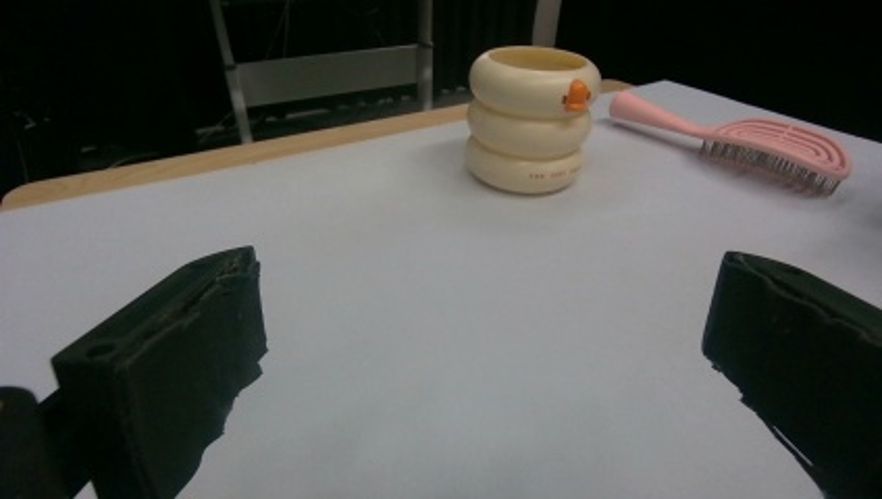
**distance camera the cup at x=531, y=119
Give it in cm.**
33.9

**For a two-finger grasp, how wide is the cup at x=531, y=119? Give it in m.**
0.097

